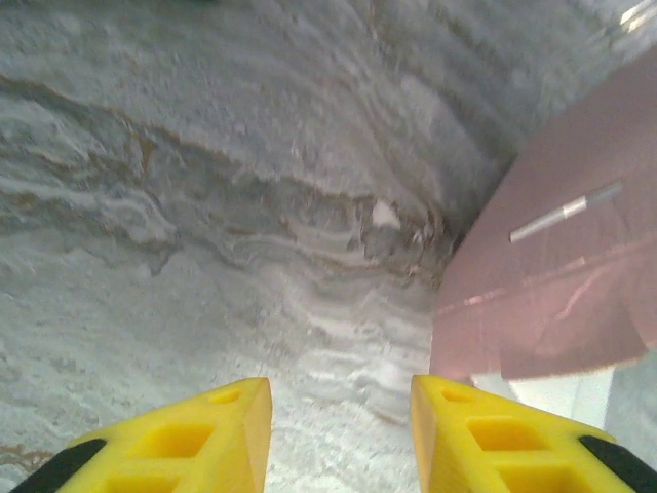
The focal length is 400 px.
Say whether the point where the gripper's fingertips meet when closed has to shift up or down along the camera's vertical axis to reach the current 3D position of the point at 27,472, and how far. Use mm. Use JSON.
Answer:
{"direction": "down", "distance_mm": 34}

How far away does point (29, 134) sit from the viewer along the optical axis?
5.94 inches

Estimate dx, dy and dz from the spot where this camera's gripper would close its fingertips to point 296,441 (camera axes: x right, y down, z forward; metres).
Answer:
(-0.017, 0.048, 0.078)

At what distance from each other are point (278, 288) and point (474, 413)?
129 mm

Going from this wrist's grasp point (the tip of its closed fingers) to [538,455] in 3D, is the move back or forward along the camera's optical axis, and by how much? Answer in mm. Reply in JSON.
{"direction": "back", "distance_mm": 34}

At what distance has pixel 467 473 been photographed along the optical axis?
2.20 inches

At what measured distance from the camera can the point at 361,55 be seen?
0.281 meters

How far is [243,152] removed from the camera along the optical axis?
0.202 m

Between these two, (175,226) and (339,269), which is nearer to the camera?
(175,226)

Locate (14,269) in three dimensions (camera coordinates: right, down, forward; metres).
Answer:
(-0.109, 0.008, 0.136)

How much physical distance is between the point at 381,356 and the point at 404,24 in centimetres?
26.8

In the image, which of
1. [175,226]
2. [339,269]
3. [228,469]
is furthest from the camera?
[339,269]

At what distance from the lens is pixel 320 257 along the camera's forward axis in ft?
0.682

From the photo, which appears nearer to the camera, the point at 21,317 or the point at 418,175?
the point at 21,317

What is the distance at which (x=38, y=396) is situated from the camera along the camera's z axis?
12.9cm

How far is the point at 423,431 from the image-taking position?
8.2 cm

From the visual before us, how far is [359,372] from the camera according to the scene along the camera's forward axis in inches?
7.84

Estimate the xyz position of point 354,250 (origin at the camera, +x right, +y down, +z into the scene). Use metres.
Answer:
(0.012, 0.002, 0.222)

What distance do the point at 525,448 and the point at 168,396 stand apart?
0.414 feet

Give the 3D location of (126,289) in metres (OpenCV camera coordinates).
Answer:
(-0.079, 0.016, 0.153)

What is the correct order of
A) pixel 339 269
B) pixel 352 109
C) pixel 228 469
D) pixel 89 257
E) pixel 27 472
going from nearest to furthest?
pixel 228 469 → pixel 27 472 → pixel 89 257 → pixel 339 269 → pixel 352 109

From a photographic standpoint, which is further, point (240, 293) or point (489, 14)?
point (489, 14)

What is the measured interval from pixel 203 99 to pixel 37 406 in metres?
0.146

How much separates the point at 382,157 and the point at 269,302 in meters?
0.127

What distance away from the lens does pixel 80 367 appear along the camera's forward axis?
13.7cm

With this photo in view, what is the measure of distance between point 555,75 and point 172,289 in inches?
20.30

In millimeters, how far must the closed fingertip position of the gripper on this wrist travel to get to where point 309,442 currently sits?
96
